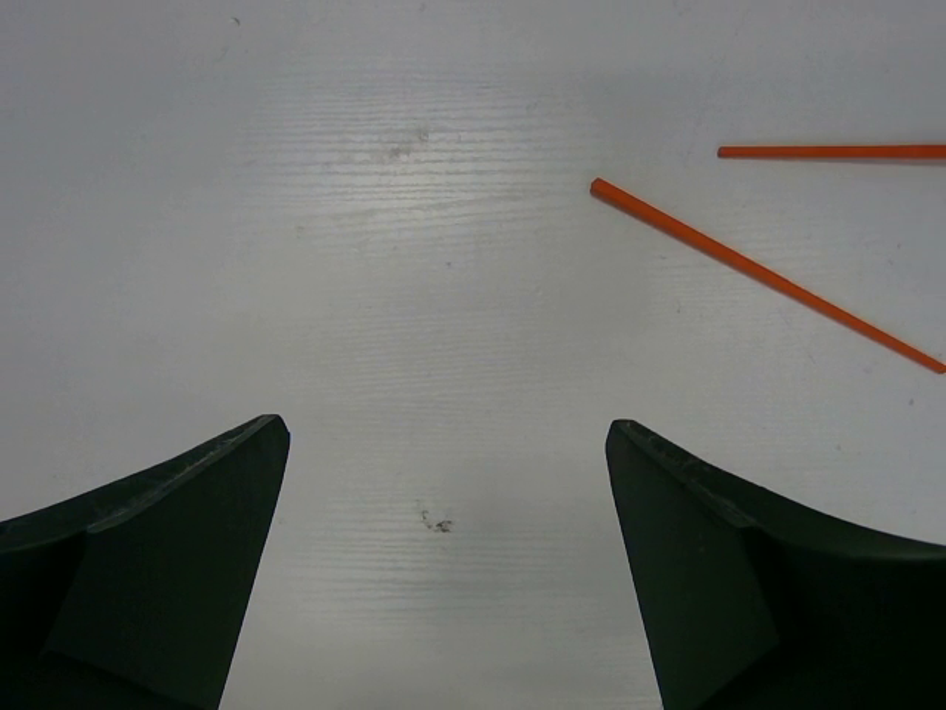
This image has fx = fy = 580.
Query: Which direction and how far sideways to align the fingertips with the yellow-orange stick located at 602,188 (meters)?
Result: 0.069 m right
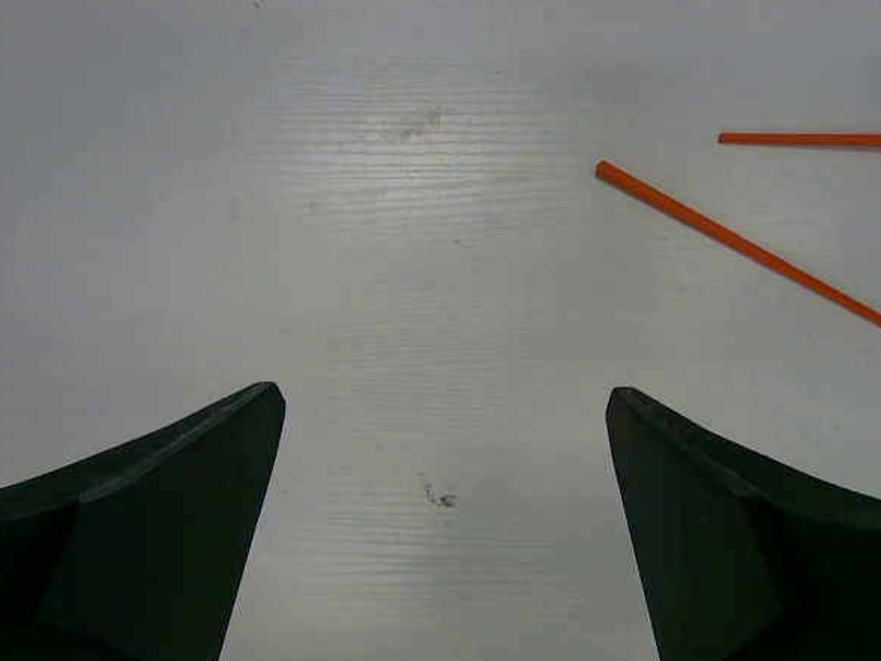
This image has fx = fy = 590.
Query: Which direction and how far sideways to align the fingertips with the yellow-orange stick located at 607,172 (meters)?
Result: 0.074 m right
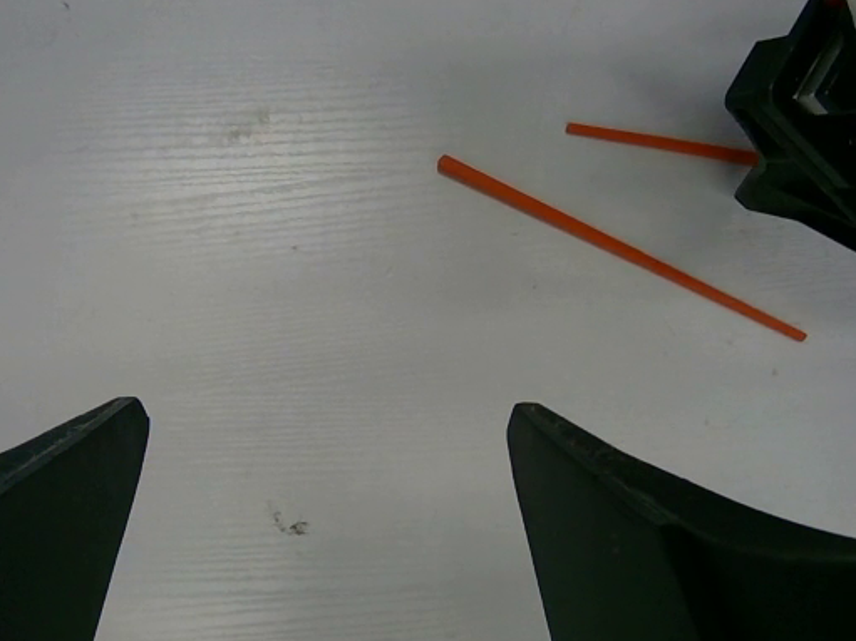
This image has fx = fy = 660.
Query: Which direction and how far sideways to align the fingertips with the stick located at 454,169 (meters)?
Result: 0.053 m right
